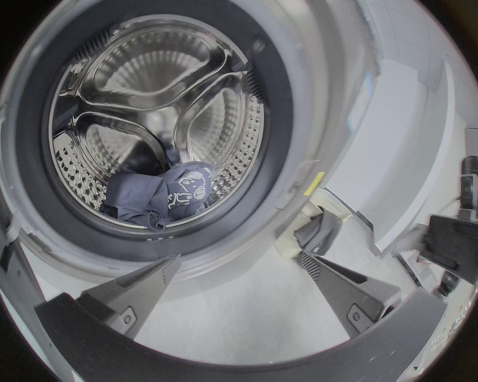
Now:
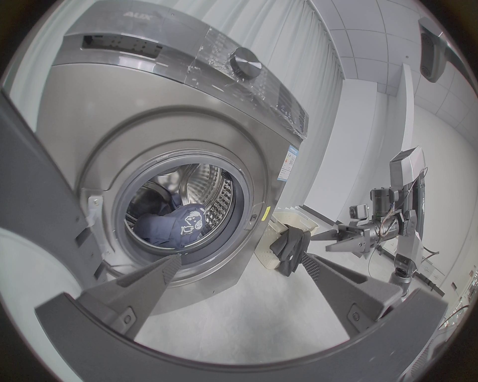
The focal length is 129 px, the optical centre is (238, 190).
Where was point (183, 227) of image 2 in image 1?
[176, 195]
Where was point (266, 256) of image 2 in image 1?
[284, 242]
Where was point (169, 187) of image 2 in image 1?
[163, 136]
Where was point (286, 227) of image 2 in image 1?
[320, 211]
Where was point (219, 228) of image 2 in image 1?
[230, 201]
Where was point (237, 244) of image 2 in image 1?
[256, 231]
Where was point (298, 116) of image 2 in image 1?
out of view
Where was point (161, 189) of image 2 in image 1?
[152, 138]
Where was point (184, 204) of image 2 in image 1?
[184, 161]
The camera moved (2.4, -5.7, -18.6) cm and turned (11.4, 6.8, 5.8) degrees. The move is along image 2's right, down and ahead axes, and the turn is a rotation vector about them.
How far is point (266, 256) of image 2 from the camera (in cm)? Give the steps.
Match in image 1: (284, 242)
Lens distortion: too large to triangulate
Depth ~ 77.9 cm
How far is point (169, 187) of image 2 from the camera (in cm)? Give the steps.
Match in image 1: (163, 136)
Lens distortion: too large to triangulate
Depth ~ 48.1 cm
